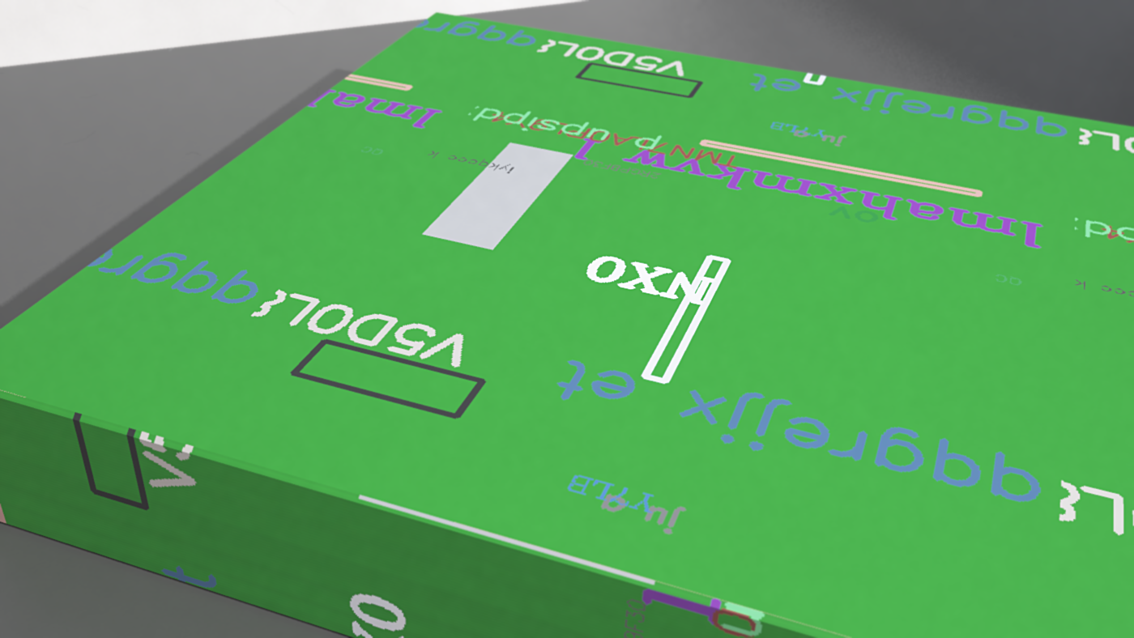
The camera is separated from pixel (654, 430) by 183mm.
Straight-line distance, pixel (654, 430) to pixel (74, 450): 89mm.
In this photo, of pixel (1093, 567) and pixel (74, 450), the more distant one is pixel (74, 450).
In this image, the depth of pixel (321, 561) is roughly 179mm.
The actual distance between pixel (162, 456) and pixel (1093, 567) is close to 132mm.
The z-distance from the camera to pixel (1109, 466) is 180mm.
